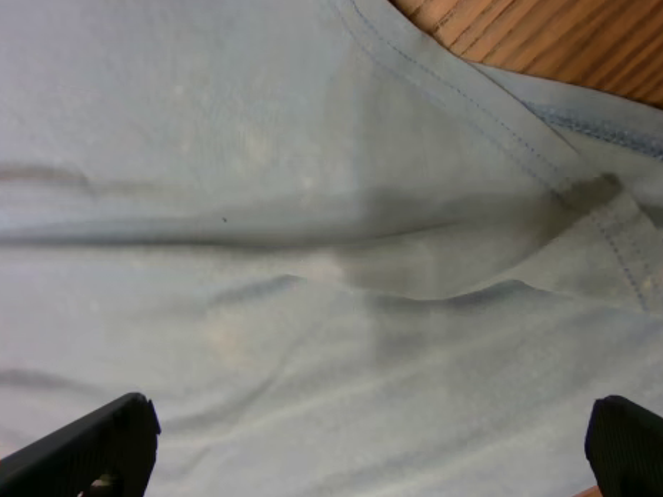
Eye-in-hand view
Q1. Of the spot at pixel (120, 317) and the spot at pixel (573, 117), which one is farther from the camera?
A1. The spot at pixel (120, 317).

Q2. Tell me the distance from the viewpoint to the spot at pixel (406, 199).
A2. Around 18 cm.

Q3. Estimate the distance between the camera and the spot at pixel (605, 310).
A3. Around 17 cm.

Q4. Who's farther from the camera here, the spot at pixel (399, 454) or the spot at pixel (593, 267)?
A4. The spot at pixel (399, 454).

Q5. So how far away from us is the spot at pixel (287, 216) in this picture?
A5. Around 20 cm.

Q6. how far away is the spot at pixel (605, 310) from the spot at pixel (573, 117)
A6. Around 8 cm.

